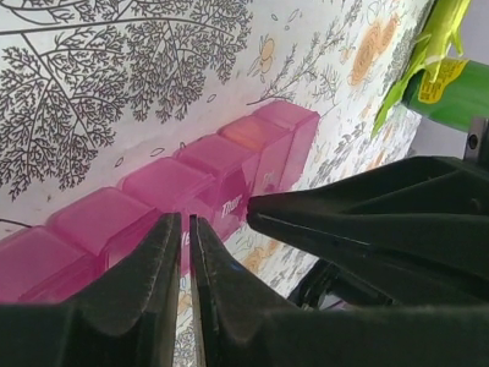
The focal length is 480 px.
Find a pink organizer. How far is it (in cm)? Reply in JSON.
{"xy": [214, 155], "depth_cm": 17.9}
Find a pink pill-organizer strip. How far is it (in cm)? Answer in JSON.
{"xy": [258, 155], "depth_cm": 19.0}
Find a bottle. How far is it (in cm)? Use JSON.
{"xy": [467, 89], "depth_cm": 45.8}
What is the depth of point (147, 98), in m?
0.154
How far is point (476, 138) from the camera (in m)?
0.189
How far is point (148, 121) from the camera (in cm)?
16.0
